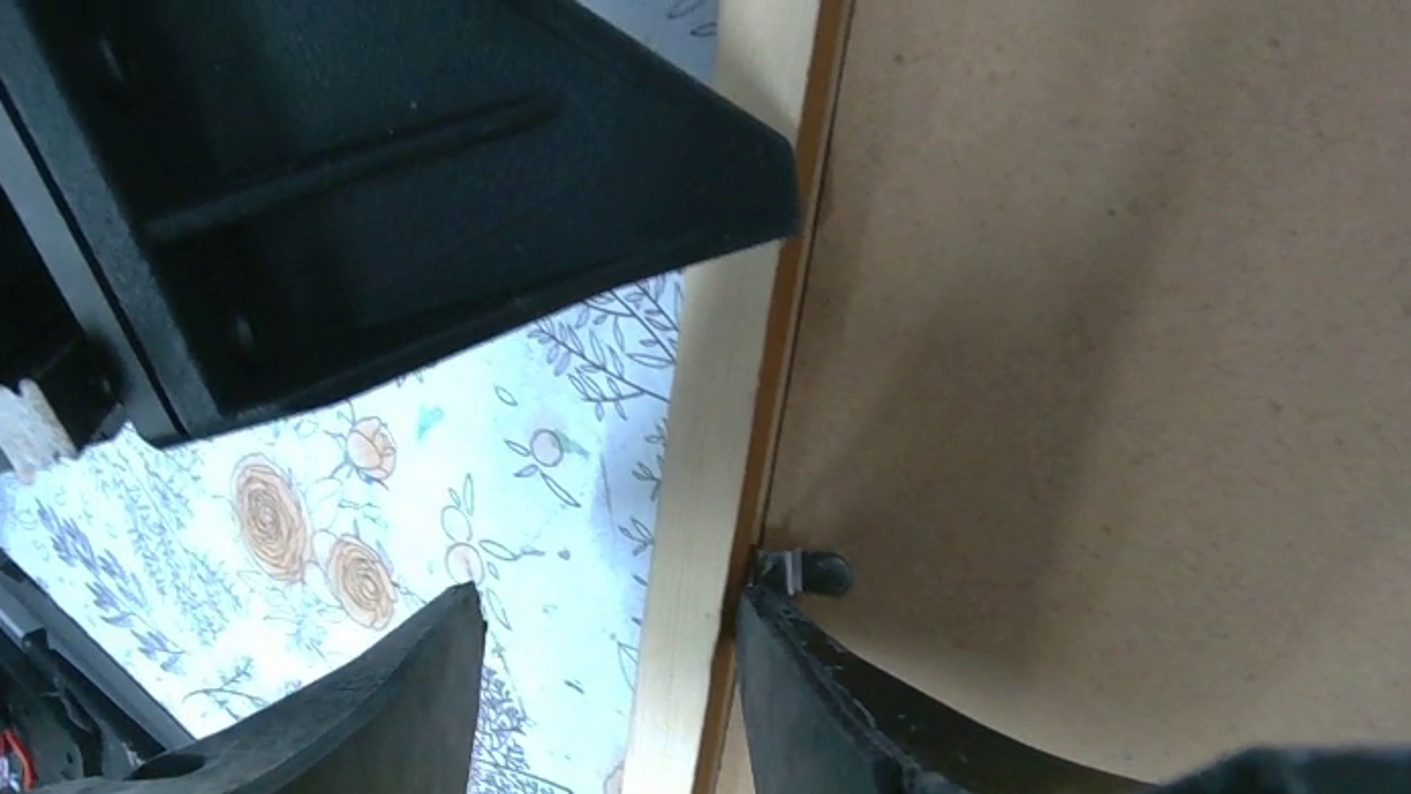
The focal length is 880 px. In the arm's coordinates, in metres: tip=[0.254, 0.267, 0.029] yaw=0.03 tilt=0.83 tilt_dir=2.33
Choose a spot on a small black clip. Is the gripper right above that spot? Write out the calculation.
Small black clip: at (804, 571)
Going straight down, the gripper lands at: (649, 583)
Gap right in the image ≈ 0.028 m
Gap up in the image ≈ 0.007 m
Image right, in the arm's axes = (cos(yaw), sin(yaw)) = (cos(0.03), sin(0.03)) = (1.000, 0.030)
Image up, in the arm's axes = (-sin(yaw), cos(yaw)) = (-0.030, 1.000)
Move = gap right × image right + gap up × image up = 0.028 × (1.000, 0.030) + 0.007 × (-0.030, 1.000) = (0.028, 0.008) m
Goal = tip + move = (0.254, 0.267) + (0.028, 0.008) = (0.282, 0.275) m
Distance to move = √(0.028² + 0.008²) = 0.029 m
Lined up (within 0.02 m)? 0.029 ≥ 0.02, so no
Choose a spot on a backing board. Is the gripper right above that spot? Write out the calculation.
Backing board: at (1127, 305)
Going straight down, the gripper lands at: (649, 583)
Gap right in the image ≈ 0.069 m
Gap up in the image ≈ 0.052 m
Image right, in the arm's axes = (cos(yaw), sin(yaw)) = (cos(0.03), sin(0.03)) = (1.000, 0.030)
Image up, in the arm's axes = (-sin(yaw), cos(yaw)) = (-0.030, 1.000)
Move = gap right × image right + gap up × image up = 0.069 × (1.000, 0.030) + 0.052 × (-0.030, 1.000) = (0.067, 0.054) m
Goal = tip + move = (0.254, 0.267) + (0.067, 0.054) = (0.321, 0.321) m
Distance to move = √(0.067² + 0.054²) = 0.086 m
Lined up (within 0.02 m)? 0.086 ≥ 0.02, so no
